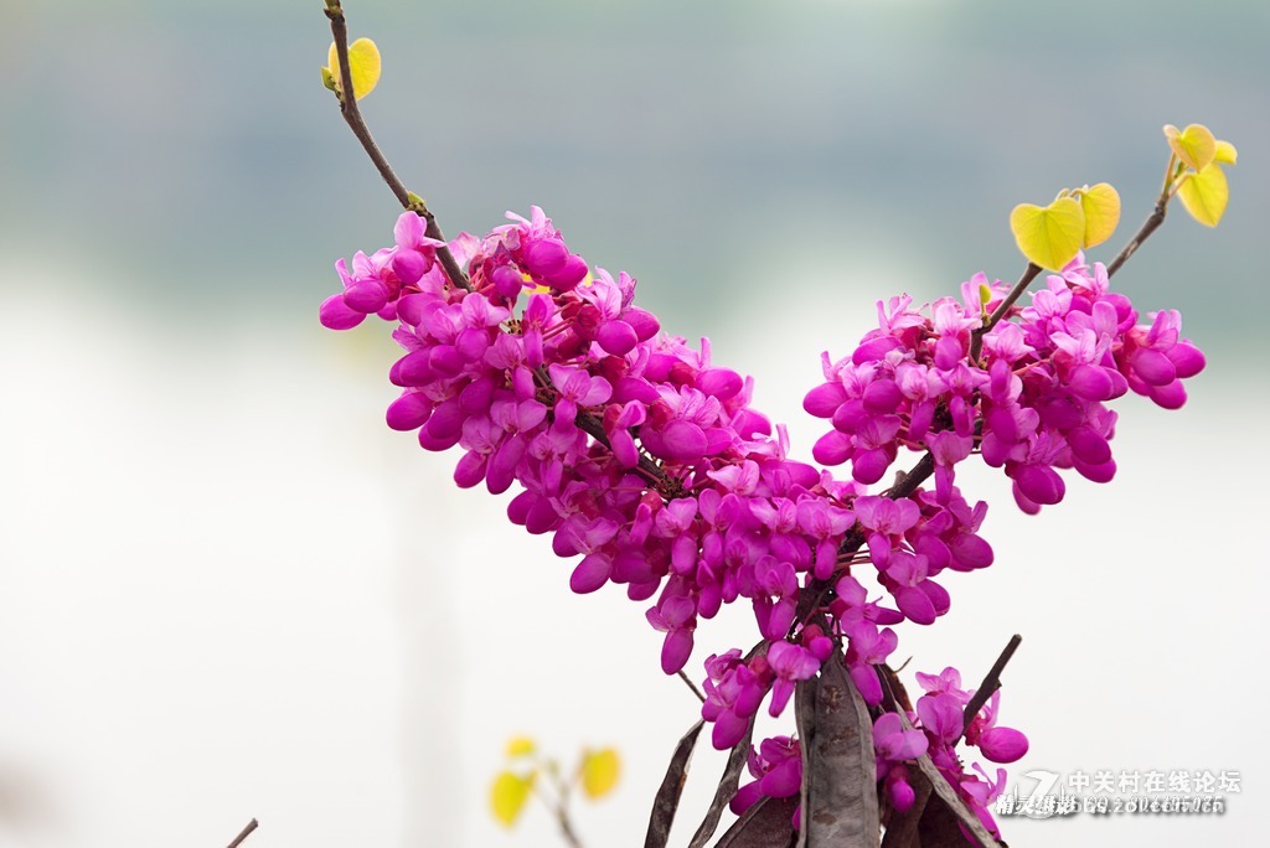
Prompt: What depth would a depth sensor at the camera report for the magenta redbud flower located at (789, 672) in centimeters?
Response: 30.4 centimetres

Prompt: how far away is the small yellow leaf pair located at (1065, 225) from the camera in this shot
Report lengths in centimeters.
Response: 29.7 centimetres

Prompt: How far back from the lens is the pink flower cluster located at (733, 474) in centimeters?
Response: 30.6 centimetres

Prompt: Please give distance of pixel (562, 401) from the pink flower cluster located at (733, 474). Report lengths in centimeters.
Response: 3.3 centimetres

Prompt: From the camera, how far is pixel (497, 418) in centimeters?
Response: 30.1 centimetres

Prompt: Give an estimate of the distance between the small yellow leaf pair located at (1065, 225) and the magenta redbud flower located at (789, 672). Report lengths in centimeters.
Response: 9.0 centimetres

